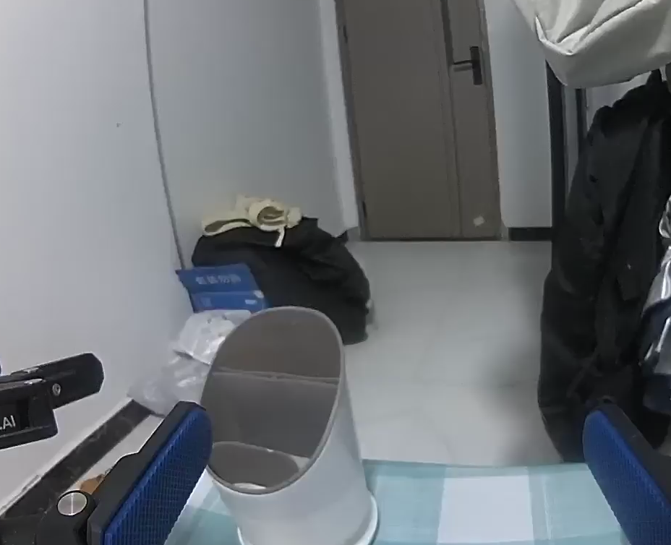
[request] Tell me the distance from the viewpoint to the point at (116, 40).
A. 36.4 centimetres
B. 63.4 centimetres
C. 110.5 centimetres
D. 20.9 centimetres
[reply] C
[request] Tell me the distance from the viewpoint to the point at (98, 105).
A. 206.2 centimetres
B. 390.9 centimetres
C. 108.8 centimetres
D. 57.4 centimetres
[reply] C
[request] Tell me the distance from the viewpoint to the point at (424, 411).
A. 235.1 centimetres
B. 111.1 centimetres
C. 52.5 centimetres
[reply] B
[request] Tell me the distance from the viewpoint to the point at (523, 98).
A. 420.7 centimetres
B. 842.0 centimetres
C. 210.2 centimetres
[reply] C
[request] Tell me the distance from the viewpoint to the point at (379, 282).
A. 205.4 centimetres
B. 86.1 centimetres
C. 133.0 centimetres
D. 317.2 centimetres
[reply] A
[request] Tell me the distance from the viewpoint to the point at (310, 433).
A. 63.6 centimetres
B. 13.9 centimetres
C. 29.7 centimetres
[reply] C
